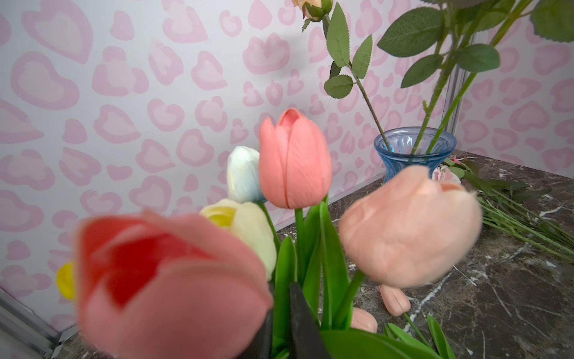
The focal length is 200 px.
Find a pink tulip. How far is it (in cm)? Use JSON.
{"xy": [296, 167], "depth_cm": 8.3}
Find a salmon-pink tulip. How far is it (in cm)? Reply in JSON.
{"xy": [409, 229], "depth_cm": 6.5}
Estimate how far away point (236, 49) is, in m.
0.379
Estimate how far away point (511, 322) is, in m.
0.277
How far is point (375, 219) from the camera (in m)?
0.072
